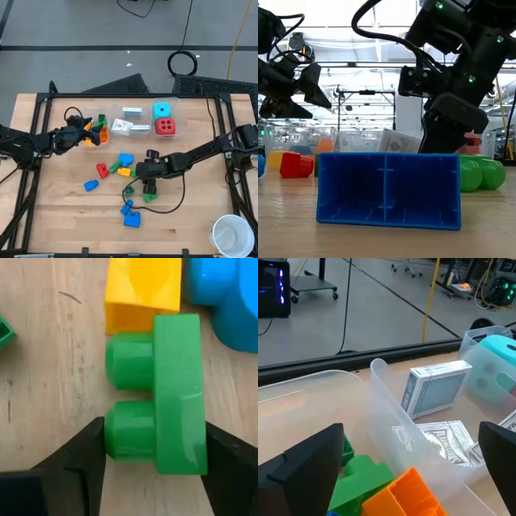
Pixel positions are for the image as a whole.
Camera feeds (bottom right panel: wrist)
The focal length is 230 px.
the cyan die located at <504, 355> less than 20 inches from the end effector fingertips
yep
